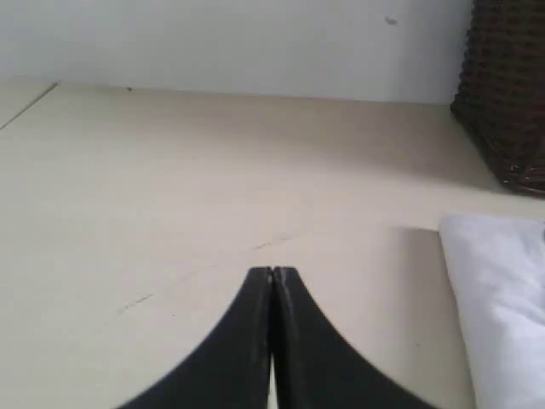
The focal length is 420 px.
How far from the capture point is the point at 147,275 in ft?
1.164

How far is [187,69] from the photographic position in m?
0.668

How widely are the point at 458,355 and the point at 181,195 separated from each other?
0.965 ft

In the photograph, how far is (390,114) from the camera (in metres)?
0.638

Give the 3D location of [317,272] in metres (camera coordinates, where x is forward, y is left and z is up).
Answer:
(0.365, -0.040, -0.075)

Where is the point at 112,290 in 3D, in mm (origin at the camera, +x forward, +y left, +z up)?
(341, 128, -84)

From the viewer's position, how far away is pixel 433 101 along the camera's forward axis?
2.227 ft

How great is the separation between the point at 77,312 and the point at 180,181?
7.33 inches

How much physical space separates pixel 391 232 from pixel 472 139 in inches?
9.90

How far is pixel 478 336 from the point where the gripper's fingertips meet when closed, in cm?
22.7

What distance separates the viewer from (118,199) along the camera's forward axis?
1.441 feet

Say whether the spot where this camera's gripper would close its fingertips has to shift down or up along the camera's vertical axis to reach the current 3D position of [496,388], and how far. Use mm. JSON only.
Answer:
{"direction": "down", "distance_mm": 89}

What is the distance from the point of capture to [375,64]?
0.649m

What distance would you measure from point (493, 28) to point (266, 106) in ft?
1.033

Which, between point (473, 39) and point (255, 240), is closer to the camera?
point (255, 240)

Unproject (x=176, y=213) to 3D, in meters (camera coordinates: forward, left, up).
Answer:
(0.425, 0.095, -0.028)

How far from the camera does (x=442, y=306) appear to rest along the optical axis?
339mm

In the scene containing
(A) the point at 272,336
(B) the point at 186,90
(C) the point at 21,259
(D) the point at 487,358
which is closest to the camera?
(A) the point at 272,336

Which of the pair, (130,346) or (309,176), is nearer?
(130,346)

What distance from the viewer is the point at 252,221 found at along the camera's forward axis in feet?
1.374

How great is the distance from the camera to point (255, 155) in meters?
0.525

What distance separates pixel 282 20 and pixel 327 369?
0.612 metres

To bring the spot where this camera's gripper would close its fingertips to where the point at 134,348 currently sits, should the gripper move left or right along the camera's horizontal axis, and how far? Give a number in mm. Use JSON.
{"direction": "left", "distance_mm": 98}

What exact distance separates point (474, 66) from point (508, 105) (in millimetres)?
108

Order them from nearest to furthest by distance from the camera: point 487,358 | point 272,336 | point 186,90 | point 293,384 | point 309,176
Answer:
point 293,384 → point 272,336 → point 487,358 → point 309,176 → point 186,90

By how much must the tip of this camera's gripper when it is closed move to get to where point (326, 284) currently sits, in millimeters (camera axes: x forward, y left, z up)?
(234, -45, -51)
